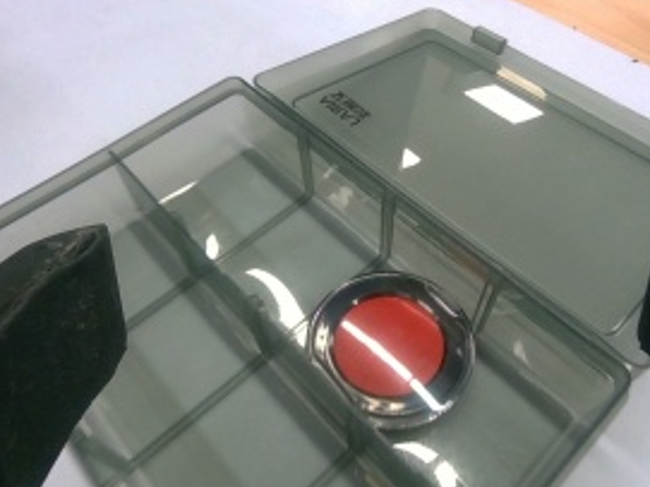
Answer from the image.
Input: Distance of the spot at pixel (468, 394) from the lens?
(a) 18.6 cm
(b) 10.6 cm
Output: a
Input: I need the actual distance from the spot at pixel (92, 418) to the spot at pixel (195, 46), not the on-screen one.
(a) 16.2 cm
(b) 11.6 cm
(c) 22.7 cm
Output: c
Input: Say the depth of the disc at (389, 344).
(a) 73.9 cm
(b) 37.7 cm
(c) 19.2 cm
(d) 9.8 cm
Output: c
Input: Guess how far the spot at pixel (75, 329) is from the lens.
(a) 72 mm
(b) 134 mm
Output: a
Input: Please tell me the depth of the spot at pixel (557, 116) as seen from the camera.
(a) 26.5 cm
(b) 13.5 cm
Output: a
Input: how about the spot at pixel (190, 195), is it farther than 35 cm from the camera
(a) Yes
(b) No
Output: b
